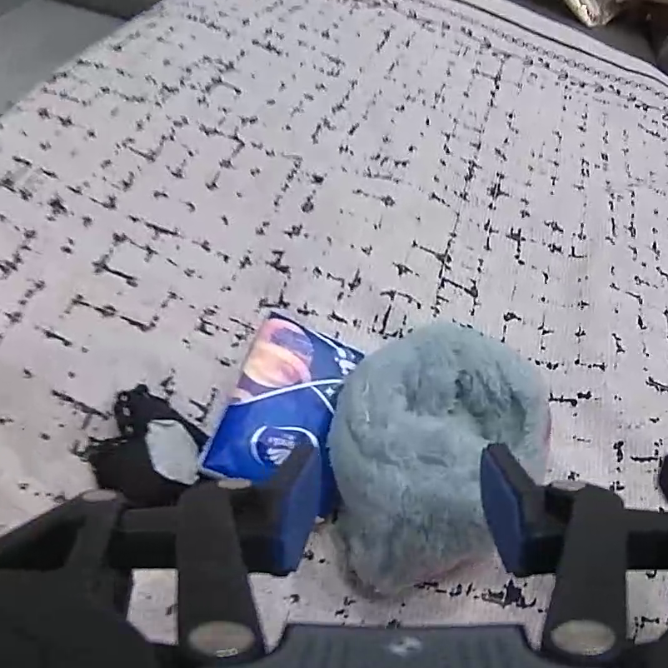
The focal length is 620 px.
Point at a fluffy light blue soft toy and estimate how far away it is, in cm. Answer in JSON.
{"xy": [418, 414], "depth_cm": 21.1}
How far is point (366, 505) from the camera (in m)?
0.20
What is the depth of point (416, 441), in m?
0.20
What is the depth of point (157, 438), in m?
0.21
